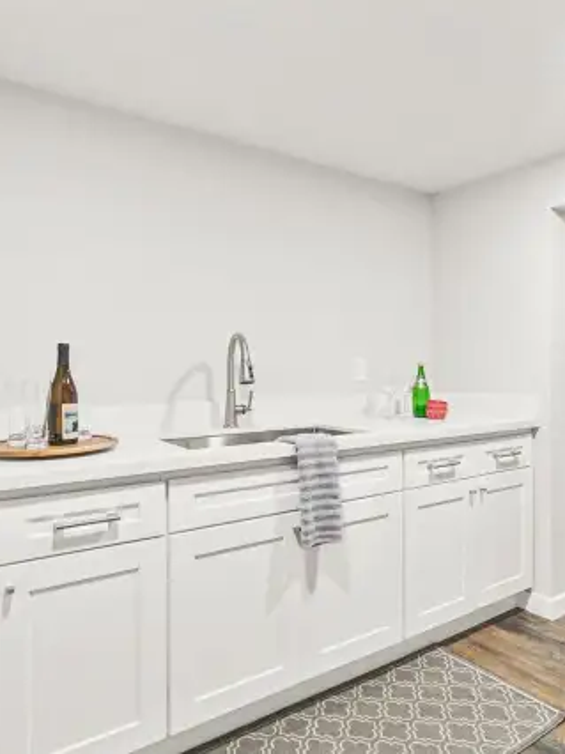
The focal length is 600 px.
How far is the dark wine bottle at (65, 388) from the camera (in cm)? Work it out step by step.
Opposite edges: (61, 343), (63, 444)
True span ~ 30.1 cm
Span in the image = sqrt((63 - 61)**2 + (444 - 343)**2) = 101 px
Depth = focal length * true span / span in the image = 600 * 30.1 / 101 = 178.8 cm
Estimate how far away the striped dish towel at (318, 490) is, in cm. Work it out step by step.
Opposite edges: (310, 433), (324, 544)
True span ~ 35.8 cm
Span in the image = sqrt((324 - 310)**2 + (544 - 433)**2) = 112 px
Depth = focal length * true span / span in the image = 600 * 35.8 / 112 = 191.8 cm
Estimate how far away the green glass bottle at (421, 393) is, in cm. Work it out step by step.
Opposite edges: (421, 362), (421, 418)
True span ~ 27.6 cm
Span in the image = 418 - 362 = 56 px
Depth = focal length * true span / span in the image = 600 * 27.6 / 56 = 295.7 cm
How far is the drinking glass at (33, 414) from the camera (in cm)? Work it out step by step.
Opposite edges: (34, 379), (34, 449)
True span ~ 23.4 cm
Span in the image = 449 - 379 = 70 px
Depth = focal length * true span / span in the image = 600 * 23.4 / 70 = 200.6 cm
